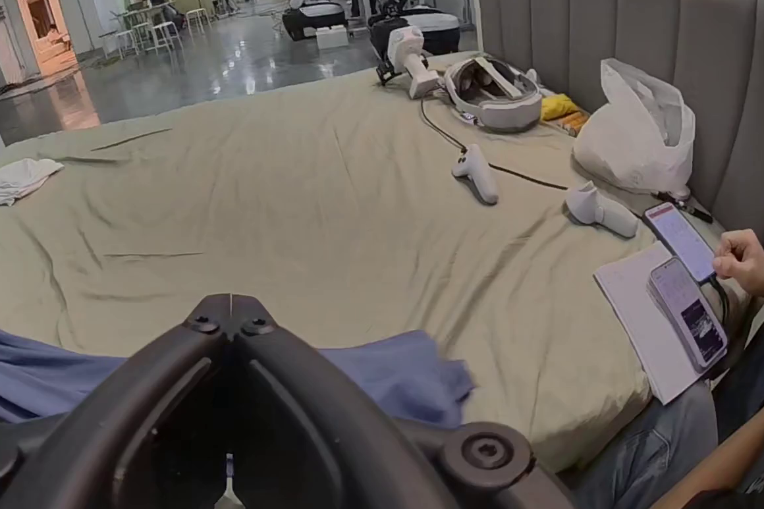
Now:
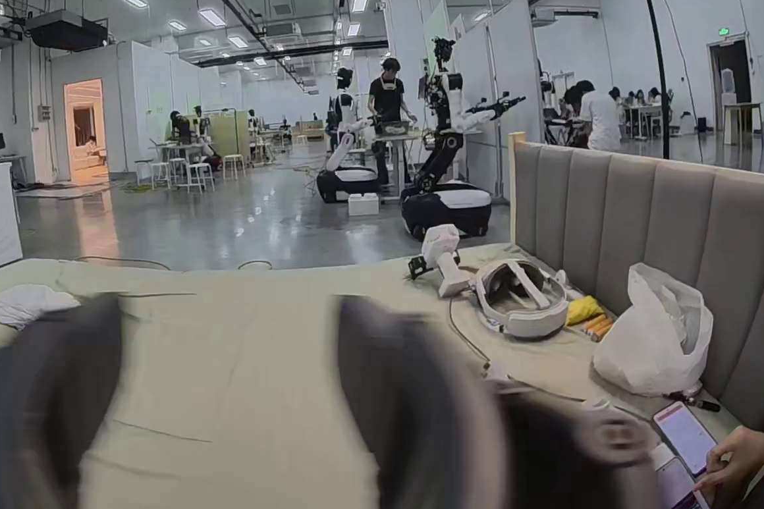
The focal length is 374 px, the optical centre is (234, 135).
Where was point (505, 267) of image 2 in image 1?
[473, 63]
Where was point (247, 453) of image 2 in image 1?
[237, 257]
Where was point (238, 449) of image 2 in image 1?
[227, 255]
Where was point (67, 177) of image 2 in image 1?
[36, 70]
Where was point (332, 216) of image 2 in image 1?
[302, 52]
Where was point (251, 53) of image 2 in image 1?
out of view
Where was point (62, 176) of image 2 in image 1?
[30, 71]
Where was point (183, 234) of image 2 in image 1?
[159, 94]
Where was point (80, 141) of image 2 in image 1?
[41, 32]
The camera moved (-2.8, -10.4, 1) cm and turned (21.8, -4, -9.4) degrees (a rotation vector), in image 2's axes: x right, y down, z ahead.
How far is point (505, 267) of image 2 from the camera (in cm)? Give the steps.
Same point in image 1: (473, 63)
Lens distortion: too large to triangulate
Depth ≈ 73.3 cm
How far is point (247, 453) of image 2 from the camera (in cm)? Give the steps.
Same point in image 1: (237, 257)
Lens distortion: too large to triangulate
Depth ≈ 43.3 cm
